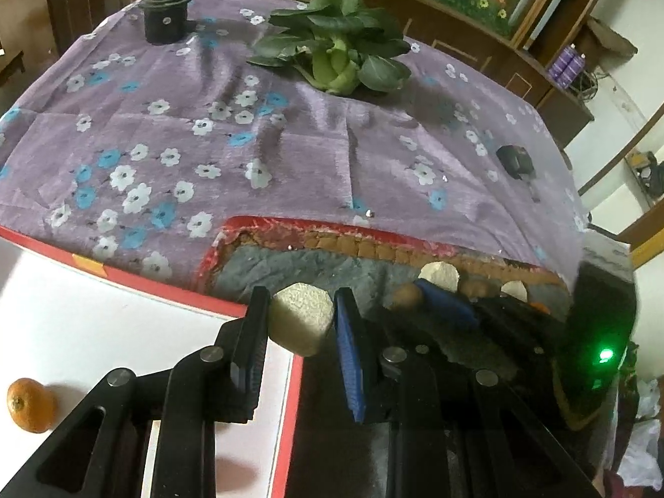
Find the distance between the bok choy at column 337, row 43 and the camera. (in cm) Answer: 28.0 cm
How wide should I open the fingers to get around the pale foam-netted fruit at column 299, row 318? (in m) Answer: 0.025 m
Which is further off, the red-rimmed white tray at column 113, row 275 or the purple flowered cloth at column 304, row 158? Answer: The purple flowered cloth
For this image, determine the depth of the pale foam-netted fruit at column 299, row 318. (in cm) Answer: 11.3 cm
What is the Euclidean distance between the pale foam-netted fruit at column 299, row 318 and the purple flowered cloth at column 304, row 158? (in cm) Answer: 18.3 cm
